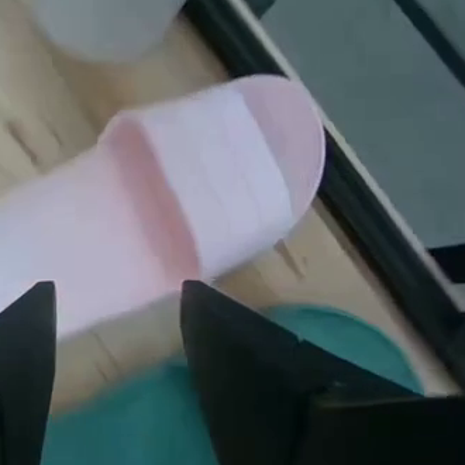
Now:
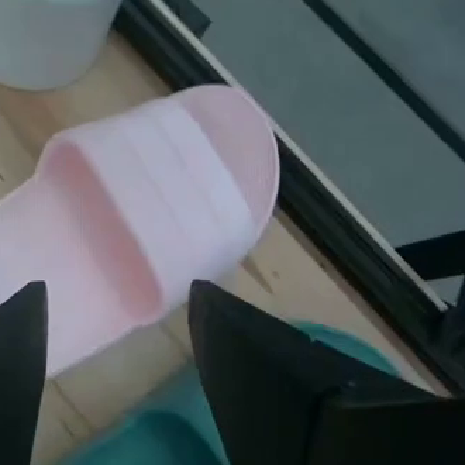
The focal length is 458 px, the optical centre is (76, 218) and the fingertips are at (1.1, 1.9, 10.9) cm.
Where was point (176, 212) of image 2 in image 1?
[222, 194]
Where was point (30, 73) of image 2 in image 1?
[99, 49]
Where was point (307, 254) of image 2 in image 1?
[339, 245]
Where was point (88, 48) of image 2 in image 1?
[154, 30]
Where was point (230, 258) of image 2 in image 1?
[265, 240]
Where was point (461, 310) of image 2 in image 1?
out of view
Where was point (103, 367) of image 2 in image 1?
[139, 320]
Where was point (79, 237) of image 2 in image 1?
[129, 207]
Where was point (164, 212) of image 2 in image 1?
[211, 192]
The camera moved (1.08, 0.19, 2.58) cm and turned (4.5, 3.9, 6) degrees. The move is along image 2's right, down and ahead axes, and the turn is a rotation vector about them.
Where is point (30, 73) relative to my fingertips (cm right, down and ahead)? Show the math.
Match in image 1: (99, 49)
Lens distortion: small
Corrected for the turn = (99, 49) rotated by (-4.5, -3.9, -6) degrees = (52, 89)
Shift in x = 52 − 30 = 22 px
Pixels from centre = 52 − 76 = -24 px
Depth = (focal length × move right − pixels from centre × move ahead) / shift = (458 × 1.08 − (-24) × 2.58) / 22 = (494.64 − (-61.92)) / 22 = 556.56 / 22 = 25.3 cm
Right of the camera = (x − centre x) × depth / focal length = (30 − 76) × 25.3 / 458 = -2.5 cm
Down from the camera = (y − centre y) × depth / focal length = (73 − 218) × 25.3 / 458 = -8.0 cm
Offset = (right, down, depth) − fingertips = (-2.5, -8.0, 25.3) − (1.1, 1.9, 10.9) = (-3.6, -9.9, 14.4) cm
Between the fingers? no
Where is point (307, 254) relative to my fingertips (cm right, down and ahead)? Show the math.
Match in image 1: (339, 245)
Lens distortion: small
Corrected for the turn = (339, 245) rotated by (-4.5, -3.9, -6) degrees = (303, 254)
Shift in x = 303 − 307 = -4 px, too small to triangulate
Depth by eye ≈ 27.8 cm
Right of the camera ≈ 14.2 cm
Down from the camera ≈ 2.2 cm
Offset = (right, down, depth) − fingertips = (14.2, 2.2, 27.8) − (1.1, 1.9, 10.9) = (13.1, 0.3, 16.9) cm
Between the fingers? no
